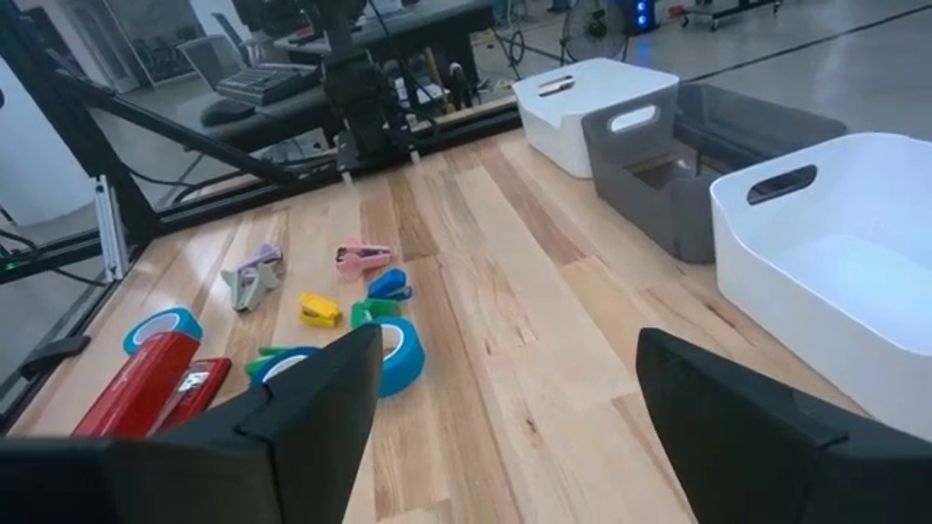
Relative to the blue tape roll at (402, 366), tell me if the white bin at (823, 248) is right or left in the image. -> right
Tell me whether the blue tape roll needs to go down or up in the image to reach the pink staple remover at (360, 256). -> up
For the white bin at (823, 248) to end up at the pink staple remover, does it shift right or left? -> left
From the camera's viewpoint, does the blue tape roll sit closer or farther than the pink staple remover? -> closer
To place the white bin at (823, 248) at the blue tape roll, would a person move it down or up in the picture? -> down
